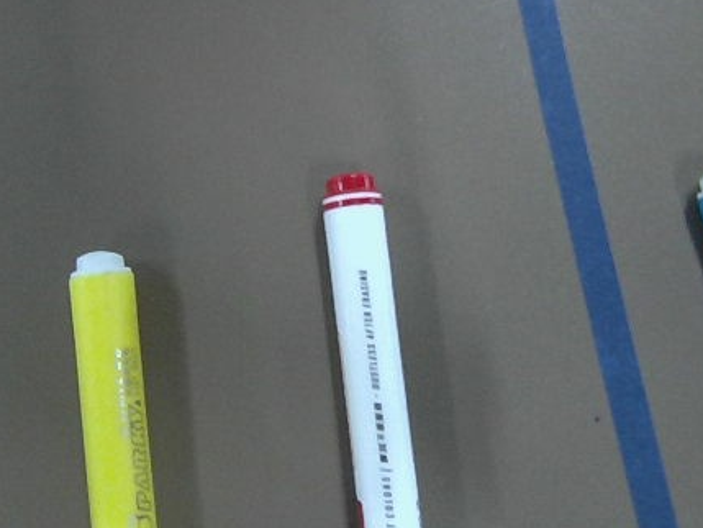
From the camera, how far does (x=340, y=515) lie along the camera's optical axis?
0.653 feet

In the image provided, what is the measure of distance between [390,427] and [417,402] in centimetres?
1.6

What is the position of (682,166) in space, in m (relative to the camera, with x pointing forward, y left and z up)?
(0.203, -0.090, 0.026)

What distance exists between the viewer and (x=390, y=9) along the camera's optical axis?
0.208 meters

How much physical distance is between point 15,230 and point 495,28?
0.141 meters

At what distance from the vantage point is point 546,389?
7.86 inches

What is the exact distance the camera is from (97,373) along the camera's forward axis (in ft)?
0.622

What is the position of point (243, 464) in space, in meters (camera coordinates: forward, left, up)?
(0.200, 0.028, -0.052)

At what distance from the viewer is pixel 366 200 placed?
19.1 cm

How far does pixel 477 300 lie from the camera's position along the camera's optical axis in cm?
20.2

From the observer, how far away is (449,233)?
0.667ft

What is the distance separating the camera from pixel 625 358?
0.654ft

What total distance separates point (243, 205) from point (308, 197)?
1.8cm

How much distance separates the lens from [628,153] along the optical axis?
0.203m

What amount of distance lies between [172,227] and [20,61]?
63mm

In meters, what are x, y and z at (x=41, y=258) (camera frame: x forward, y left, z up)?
(0.206, 0.082, 0.002)

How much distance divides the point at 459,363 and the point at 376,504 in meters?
0.041

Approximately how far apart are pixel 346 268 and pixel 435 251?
27mm
